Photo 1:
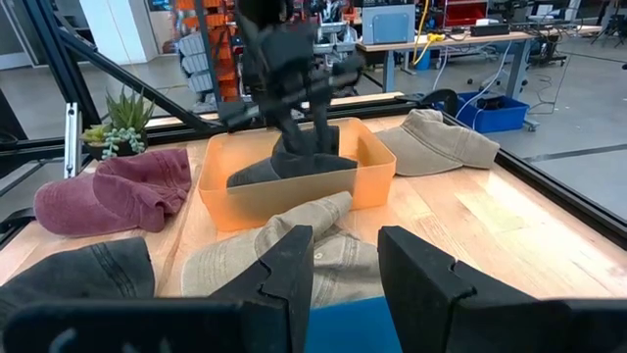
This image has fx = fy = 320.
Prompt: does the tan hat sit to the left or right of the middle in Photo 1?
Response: Right.

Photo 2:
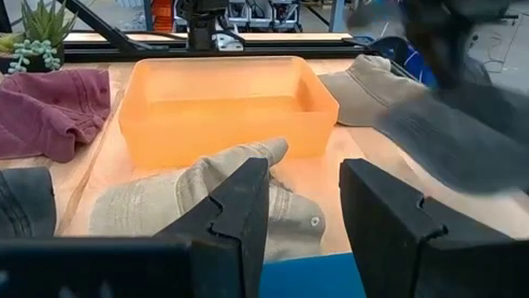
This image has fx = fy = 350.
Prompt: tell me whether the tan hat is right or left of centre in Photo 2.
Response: Left.

